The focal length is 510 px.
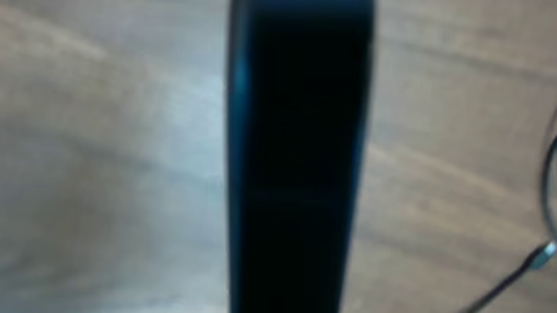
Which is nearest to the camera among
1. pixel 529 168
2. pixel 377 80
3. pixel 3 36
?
pixel 3 36

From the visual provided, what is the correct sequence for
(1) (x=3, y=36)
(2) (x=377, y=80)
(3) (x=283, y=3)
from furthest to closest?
(2) (x=377, y=80)
(1) (x=3, y=36)
(3) (x=283, y=3)

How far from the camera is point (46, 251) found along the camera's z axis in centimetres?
35.3

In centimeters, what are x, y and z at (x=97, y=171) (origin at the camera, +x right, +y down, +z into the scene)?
(-13.1, 1.1, 36.1)

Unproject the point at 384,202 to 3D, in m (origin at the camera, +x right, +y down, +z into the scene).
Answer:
(0.086, 0.038, 0.421)

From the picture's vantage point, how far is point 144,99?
368 mm

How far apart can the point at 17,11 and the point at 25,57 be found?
0.03 meters

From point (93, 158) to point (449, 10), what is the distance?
30.9 centimetres

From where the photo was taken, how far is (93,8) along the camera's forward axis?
1.171ft

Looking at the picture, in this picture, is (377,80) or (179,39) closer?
(179,39)

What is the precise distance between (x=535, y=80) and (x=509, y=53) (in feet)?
0.12

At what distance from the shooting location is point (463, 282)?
0.44 metres

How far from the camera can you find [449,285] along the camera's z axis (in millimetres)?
440

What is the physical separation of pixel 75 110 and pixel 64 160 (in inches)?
1.44

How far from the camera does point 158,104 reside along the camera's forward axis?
1.217 feet

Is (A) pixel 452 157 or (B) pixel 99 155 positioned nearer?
(B) pixel 99 155

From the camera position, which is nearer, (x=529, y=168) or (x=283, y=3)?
(x=283, y=3)

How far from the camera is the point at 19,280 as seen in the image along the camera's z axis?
349mm

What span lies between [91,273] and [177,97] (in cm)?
14.3

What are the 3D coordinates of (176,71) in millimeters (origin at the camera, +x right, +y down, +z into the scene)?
(-76, -62, 373)

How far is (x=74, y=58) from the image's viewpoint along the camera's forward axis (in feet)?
1.16

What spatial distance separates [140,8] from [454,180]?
0.946 feet

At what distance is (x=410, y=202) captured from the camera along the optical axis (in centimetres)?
42.8
